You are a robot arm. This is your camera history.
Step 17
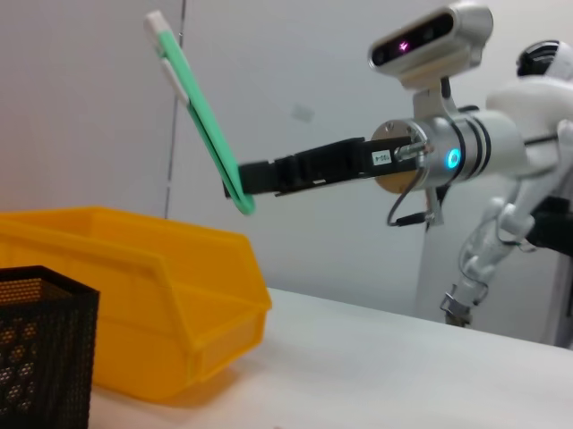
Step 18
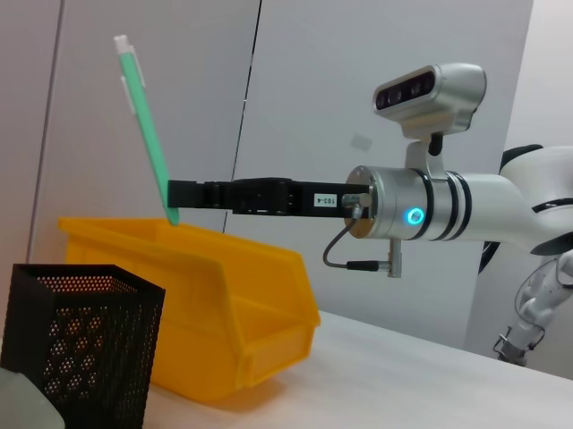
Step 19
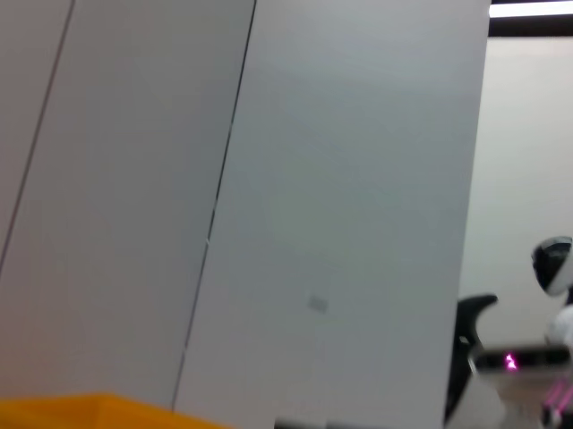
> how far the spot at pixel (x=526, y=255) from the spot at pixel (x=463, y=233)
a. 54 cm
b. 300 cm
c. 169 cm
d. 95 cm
c.
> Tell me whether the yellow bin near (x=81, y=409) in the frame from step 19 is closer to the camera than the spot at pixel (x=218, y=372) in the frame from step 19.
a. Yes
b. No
a.
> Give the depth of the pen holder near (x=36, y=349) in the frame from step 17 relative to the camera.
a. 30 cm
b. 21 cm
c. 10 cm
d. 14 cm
a.
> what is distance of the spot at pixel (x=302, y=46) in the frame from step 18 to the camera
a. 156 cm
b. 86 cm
b.
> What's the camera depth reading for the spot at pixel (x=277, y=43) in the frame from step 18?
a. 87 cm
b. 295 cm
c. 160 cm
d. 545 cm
a.
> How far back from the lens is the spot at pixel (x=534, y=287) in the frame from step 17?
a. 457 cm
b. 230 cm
b.
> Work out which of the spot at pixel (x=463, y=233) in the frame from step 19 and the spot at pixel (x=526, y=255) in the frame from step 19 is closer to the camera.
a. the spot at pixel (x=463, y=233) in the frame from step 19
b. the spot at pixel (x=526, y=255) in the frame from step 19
a.
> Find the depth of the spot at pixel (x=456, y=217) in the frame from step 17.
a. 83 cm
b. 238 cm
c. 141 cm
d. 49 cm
b.
